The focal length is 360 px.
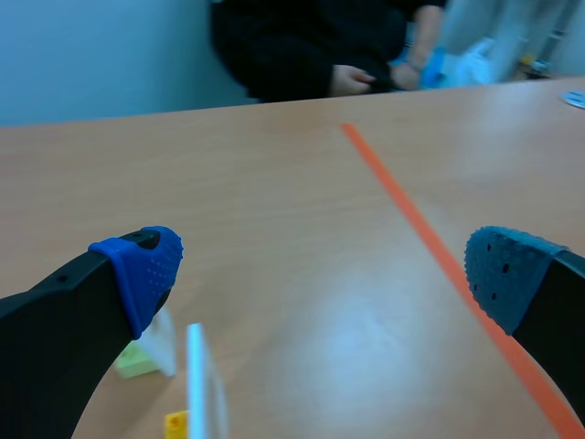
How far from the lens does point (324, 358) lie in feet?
0.95

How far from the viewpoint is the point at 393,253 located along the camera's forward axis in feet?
1.21

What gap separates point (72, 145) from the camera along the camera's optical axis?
484mm

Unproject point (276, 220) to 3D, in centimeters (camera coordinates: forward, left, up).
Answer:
(39.6, 2.1, 0.6)

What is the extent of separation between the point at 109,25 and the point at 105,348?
740 millimetres

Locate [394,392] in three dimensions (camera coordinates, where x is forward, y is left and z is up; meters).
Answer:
(0.272, -0.075, -0.127)

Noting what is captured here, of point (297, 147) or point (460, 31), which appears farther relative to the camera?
point (460, 31)

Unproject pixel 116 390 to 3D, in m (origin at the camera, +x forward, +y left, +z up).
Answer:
(0.265, 0.133, -0.122)

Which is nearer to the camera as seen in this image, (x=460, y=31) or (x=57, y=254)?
(x=57, y=254)

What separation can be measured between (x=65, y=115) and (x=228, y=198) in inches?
19.59

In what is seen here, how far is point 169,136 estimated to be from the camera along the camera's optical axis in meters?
0.51

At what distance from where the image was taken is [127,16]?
0.65 m

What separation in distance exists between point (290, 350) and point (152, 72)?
2.181 feet

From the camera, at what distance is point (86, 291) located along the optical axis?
76 mm

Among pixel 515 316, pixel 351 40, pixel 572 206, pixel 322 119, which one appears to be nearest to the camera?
pixel 515 316

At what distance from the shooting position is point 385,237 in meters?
0.39

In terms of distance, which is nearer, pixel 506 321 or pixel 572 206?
pixel 506 321

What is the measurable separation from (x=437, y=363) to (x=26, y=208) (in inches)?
17.61

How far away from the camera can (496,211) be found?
1.387 ft

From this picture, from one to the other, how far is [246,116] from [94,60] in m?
0.35

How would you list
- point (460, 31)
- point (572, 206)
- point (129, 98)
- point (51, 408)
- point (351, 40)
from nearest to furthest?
point (51, 408) < point (572, 206) < point (129, 98) < point (351, 40) < point (460, 31)

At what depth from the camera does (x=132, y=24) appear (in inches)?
25.88

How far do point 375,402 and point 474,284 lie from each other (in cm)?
19.6
